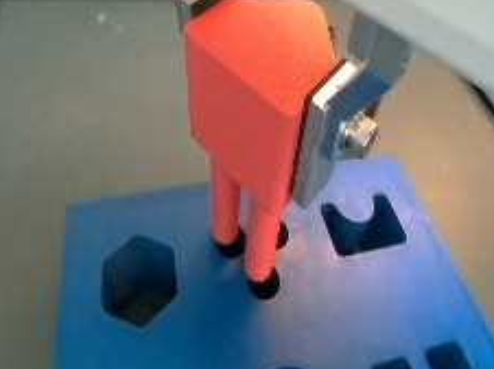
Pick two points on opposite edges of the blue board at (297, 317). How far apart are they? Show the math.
Real size ≈ 22.8 cm
Opposite edges: (60, 317), (481, 317)
Apparent size = 481 - 60 = 421 px
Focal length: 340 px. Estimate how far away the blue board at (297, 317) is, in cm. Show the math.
Distance = focal length · real size / apparent size = 340 · 22.8 / 421 = 18.4 cm
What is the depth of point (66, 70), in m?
0.342
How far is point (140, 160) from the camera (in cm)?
29.3
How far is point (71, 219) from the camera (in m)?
0.200
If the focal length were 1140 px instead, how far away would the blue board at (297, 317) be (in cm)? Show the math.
Distance = focal length · real size / apparent size = 1140 · 22.8 / 421 = 61.7 cm
